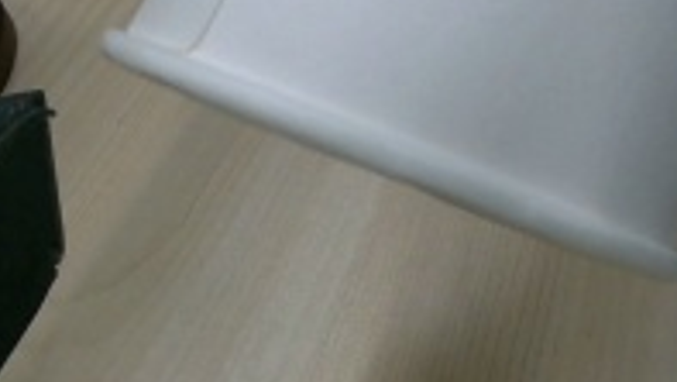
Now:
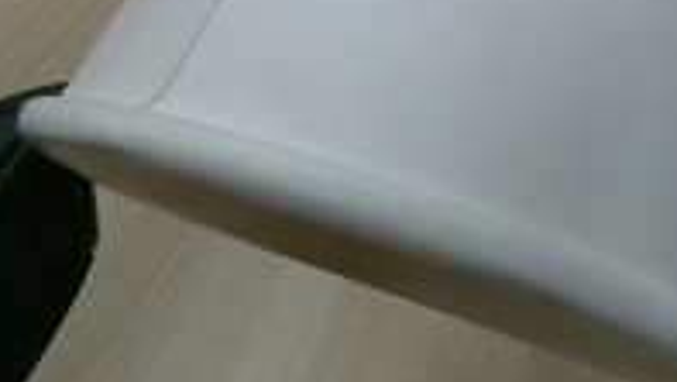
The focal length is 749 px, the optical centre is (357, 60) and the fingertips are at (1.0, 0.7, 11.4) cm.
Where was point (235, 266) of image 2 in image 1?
[288, 160]
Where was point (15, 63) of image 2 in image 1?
out of view
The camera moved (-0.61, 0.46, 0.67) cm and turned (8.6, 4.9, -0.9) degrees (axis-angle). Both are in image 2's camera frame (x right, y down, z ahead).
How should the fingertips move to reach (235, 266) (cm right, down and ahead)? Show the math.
Same point in image 1: (288, 160)
Lens distortion: small
Without the rotation = (288, 160) rotated by (-8.6, -4.9, 0.9) degrees = (217, 278)
Disparity in x = 217 - 235 = -18 px
Pixels from centre = 217 - 357 = -140 px
Depth = (focal length * move right - pixels from centre * move ahead) / disparity = (749 * (-0.61) - (-140) * 0.67) / (-18) = (-456.89 - (-93.8)) / (-18) = -363.09 / (-18) = 20.2 cm
Right of the camera = (x - centre x) * depth / focal length = (235 - 357) * 20.2 / 749 = -3.3 cm
Down from the camera = (y - centre y) * depth / focal length = (266 - 60) * 20.2 / 749 = 5.6 cm
From the fingertips = (right, down, depth) - fingertips = (-3.3, 5.6, 20.2) - (1.0, 0.7, 11.4) = (-4.3, 4.9, 8.8) cm
Between the fingers? no
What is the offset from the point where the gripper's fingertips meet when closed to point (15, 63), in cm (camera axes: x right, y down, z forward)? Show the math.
Same point in image 1: out of view, so can't triangulate
Depth ≈ 27.0 cm
Right of the camera = (x - centre x) * depth / focal length = (15 - 357) * 27.0 / 749 = -12.3 cm
Down from the camera = (y - centre y) * depth / focal length = (63 - 60) * 27.0 / 749 = 0.1 cm
From the fingertips = (right, down, depth) - fingertips = (-12.3, 0.1, 27.0) - (1.0, 0.7, 11.4) = (-13.3, -0.6, 15.6) cm
Between the fingers? no
